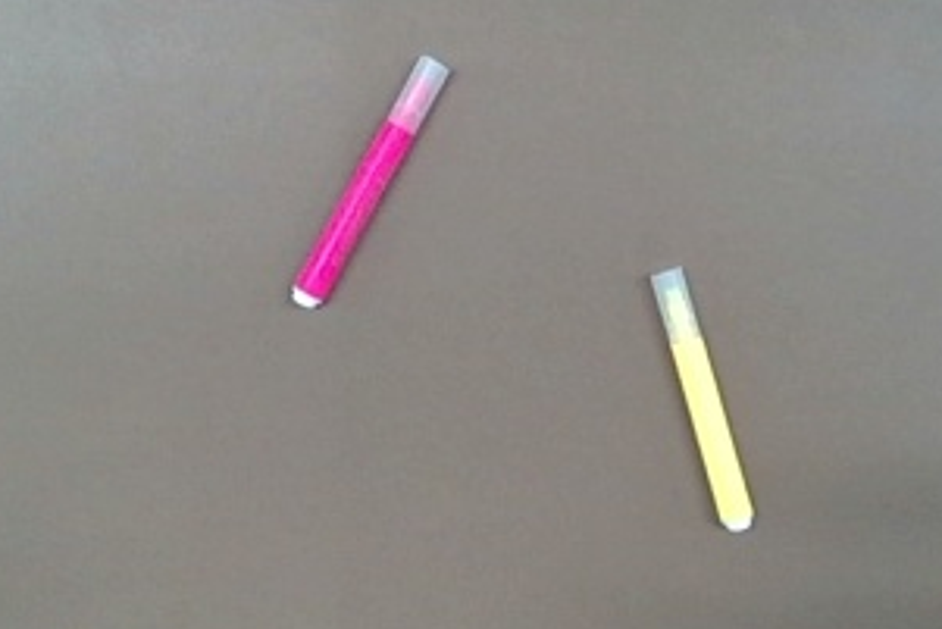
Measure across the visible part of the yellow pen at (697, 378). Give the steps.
True size ≈ 13.3 cm
Edge pixels: (667, 269), (740, 531)
Size in pixels = √((740 − 667)² + (531 − 269)²) = 272 px
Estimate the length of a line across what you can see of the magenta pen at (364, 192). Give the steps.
True size ≈ 13.3 cm
Edge pixels: (303, 303), (438, 60)
Size in pixels = √((438 − 303)² + (303 − 60)²) = 278 px
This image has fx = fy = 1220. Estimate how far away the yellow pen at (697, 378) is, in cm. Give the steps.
Distance = focal length × true size ÷ size in pixels = 1220 × 13.3 ÷ 272 = 59.7 cm
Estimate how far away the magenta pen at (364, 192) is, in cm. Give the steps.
Distance = focal length × true size ÷ size in pixels = 1220 × 13.3 ÷ 278 = 58.4 cm
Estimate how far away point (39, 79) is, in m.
0.592
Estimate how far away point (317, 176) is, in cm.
59.0
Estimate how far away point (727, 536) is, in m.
0.597
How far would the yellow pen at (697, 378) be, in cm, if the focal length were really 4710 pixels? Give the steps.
Distance = focal length × true size ÷ size in pixels = 4710 × 13.3 ÷ 272 = 230.3 cm
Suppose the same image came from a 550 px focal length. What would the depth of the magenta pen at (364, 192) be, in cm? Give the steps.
Distance = focal length × true size ÷ size in pixels = 550 × 13.3 ÷ 278 = 26.3 cm
